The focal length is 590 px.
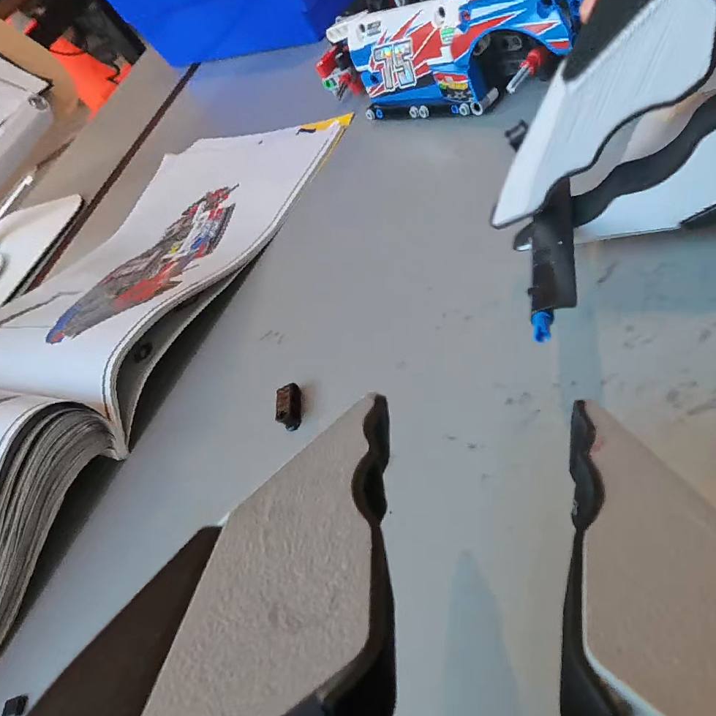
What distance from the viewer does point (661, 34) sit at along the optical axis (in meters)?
0.159

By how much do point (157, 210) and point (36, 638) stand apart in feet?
1.088

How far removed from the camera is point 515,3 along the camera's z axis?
0.287 meters

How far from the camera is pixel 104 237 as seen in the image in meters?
0.549

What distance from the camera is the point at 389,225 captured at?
32.8 cm

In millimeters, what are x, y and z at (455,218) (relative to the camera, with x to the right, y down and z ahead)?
(51, -65, 300)

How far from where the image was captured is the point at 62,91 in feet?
1.987

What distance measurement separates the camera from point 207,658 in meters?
0.072

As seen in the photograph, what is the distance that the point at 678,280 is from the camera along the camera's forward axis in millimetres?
201

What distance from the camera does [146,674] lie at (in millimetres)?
71

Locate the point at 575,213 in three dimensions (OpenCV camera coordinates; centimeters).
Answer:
(8.3, -5.3, 22.0)

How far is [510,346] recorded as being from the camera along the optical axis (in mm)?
226

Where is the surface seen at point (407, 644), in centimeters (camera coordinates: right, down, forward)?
(1.6, 9.0, 17.2)
